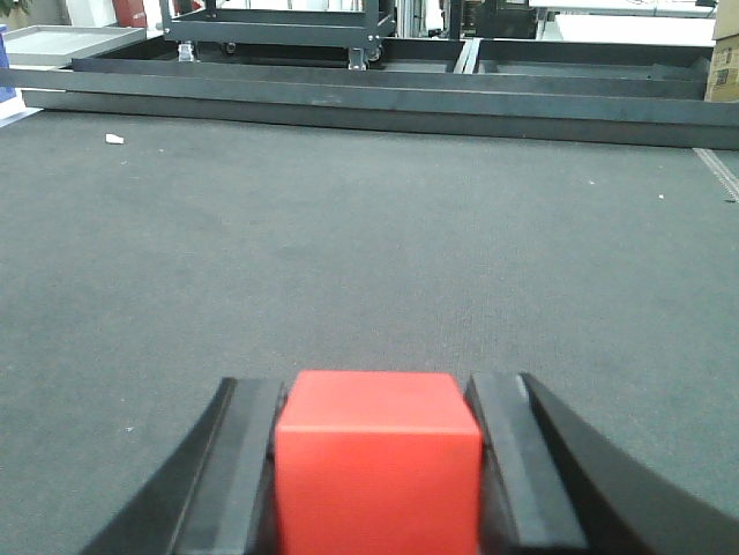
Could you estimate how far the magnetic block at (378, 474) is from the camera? approximately 9.5 cm
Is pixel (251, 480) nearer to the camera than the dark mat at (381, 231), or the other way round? pixel (251, 480)
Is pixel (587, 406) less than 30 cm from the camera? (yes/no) no
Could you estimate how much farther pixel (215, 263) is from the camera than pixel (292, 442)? approximately 57.6 cm
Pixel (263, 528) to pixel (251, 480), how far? approximately 0.7 cm
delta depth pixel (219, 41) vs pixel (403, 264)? approximately 106.9 cm
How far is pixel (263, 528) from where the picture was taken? approximately 8.1 cm
